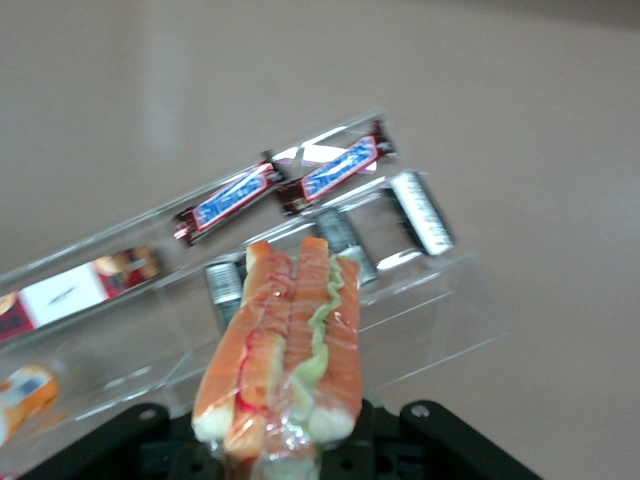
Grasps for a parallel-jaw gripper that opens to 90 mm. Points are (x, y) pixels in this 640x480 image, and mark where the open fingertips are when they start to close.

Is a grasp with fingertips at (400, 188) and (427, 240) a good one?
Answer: No

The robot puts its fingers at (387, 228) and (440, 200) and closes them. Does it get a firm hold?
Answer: Yes

